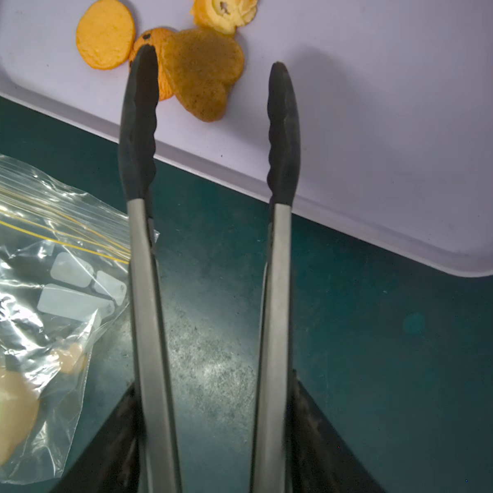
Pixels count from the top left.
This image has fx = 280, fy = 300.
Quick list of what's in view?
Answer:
tongs, tray, cookies, clear zip bag, dark green surface
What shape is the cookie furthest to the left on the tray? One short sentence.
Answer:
It's roughly round, like a slightly stretched disc.
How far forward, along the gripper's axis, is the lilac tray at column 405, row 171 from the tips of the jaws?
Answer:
0.110 meters.
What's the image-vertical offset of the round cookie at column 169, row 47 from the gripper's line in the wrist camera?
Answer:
0.112 meters up.
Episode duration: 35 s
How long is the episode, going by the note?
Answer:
35 seconds
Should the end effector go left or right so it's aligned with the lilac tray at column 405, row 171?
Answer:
Right.
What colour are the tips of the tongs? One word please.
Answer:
Black
